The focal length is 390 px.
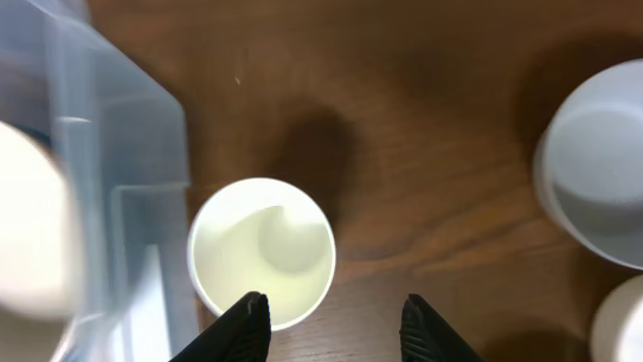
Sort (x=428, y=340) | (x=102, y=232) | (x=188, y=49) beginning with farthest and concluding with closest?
(x=188, y=49), (x=102, y=232), (x=428, y=340)

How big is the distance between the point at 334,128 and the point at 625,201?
204 mm

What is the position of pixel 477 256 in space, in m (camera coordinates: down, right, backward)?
(0.052, 0.108, -0.262)

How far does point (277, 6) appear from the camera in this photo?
294 mm

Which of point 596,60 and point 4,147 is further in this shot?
point 596,60

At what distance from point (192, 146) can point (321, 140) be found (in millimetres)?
99

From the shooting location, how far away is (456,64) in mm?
274

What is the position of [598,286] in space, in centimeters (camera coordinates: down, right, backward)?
(7.1, 18.6, -25.0)

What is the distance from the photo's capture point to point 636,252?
223 mm

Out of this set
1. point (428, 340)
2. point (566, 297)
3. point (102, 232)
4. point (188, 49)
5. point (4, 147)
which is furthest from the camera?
point (188, 49)

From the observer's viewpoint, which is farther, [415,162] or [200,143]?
[200,143]

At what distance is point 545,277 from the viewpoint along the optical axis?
255 millimetres

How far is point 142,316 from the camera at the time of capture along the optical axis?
11.25 inches

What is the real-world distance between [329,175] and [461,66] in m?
0.122

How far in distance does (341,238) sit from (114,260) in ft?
0.480

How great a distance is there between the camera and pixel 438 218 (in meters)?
0.267

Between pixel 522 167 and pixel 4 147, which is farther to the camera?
pixel 522 167

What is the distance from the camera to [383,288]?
0.268 m

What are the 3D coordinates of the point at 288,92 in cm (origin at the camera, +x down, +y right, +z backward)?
(-6.6, -2.4, -28.7)

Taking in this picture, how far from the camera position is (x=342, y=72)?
0.283m

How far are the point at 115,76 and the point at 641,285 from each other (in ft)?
1.067

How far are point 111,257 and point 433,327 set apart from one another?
0.150 meters

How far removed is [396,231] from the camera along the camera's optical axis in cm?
27.0
